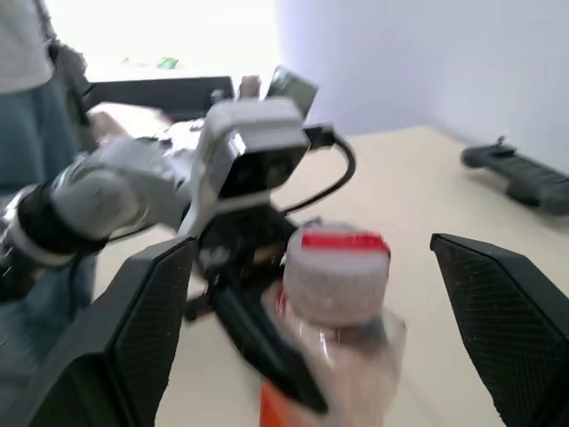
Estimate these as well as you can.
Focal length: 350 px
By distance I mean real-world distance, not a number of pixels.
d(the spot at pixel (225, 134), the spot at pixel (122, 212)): 6 inches
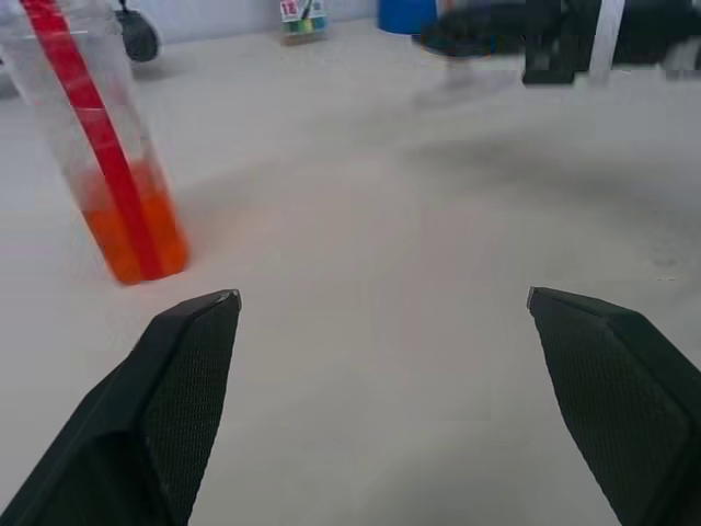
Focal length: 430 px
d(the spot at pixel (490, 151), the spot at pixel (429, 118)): 3 inches
